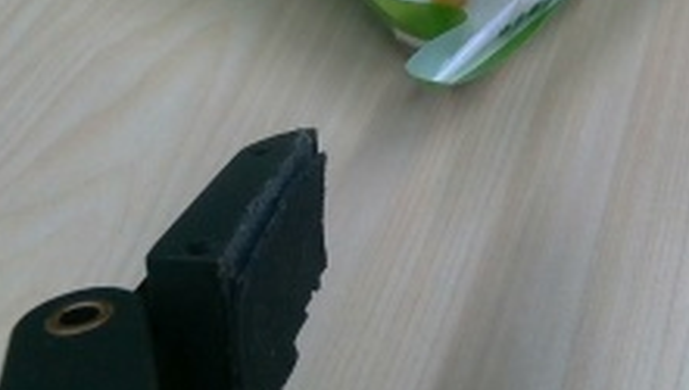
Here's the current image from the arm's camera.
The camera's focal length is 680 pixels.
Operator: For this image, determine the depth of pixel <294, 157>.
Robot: 94 mm
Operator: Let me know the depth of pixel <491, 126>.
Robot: 195 mm
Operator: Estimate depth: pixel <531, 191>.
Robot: 184 mm
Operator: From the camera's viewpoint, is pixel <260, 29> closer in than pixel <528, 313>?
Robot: no
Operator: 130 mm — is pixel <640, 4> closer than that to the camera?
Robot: no
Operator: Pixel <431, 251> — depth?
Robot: 179 mm
